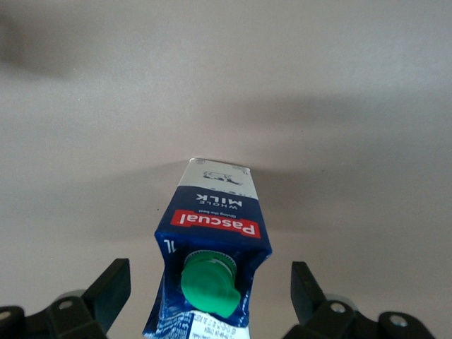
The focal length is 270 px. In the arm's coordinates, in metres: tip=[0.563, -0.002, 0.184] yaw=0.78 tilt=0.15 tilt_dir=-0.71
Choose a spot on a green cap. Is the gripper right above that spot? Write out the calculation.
Green cap: pixel (209, 271)
Where the gripper would land: (211, 276)
Error right in the picture ≈ 0.000 m
Error up in the picture ≈ 0.013 m
Picture right, in the arm's axes = (cos(yaw), sin(yaw)) = (cos(0.78), sin(0.78)) = (0.711, 0.703)
Picture up, in the arm's axes = (-sin(yaw), cos(yaw)) = (-0.703, 0.711)
Move = error right · picture right + error up · picture up = 0.000 · (0.711, 0.703) + 0.013 · (-0.703, 0.711) = (-0.009, 0.009) m
Goal = tip + move = (0.563, -0.002) + (-0.009, 0.009) = (0.554, 0.007) m
Distance to move = √((-0.009)² + 0.009²) = 0.013 m
Lined up (within 0.02 m)? 0.013 < 0.02, so yes
